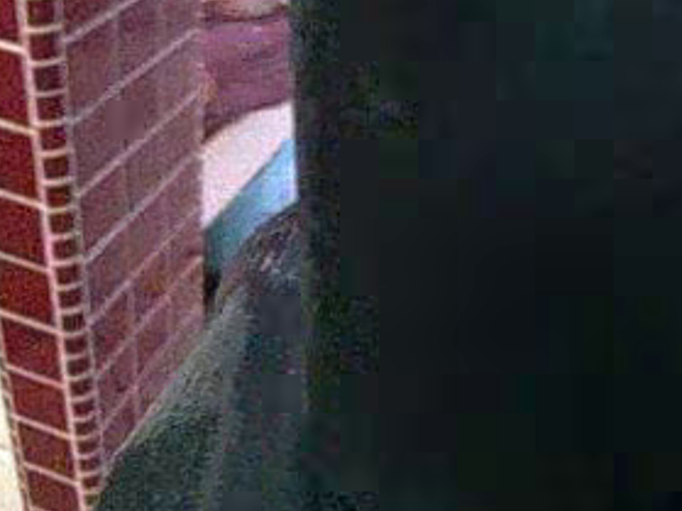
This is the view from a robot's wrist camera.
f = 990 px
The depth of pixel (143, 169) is 23.5 inches.
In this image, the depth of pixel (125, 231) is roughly 23.7 inches.
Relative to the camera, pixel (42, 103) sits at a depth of 19.1 inches.
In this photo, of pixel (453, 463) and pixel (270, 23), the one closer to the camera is pixel (453, 463).
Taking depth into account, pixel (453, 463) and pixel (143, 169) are 22.0 inches apart.
